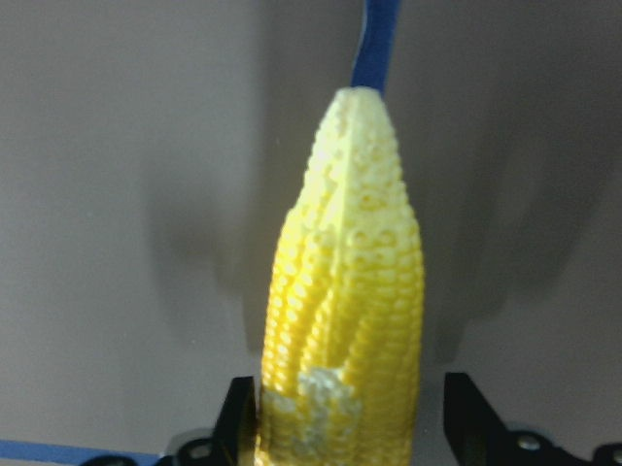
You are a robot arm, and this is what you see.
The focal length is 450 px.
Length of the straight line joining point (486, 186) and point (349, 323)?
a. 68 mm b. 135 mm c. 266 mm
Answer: a
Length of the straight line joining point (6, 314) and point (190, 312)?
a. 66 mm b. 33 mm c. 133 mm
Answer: a
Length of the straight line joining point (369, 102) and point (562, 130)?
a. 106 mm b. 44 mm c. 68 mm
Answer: c
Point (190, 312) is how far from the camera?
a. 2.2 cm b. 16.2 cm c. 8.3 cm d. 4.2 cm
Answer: b
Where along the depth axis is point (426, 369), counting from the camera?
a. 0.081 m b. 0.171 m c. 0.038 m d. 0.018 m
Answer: b
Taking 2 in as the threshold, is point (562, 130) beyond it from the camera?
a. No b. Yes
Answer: b
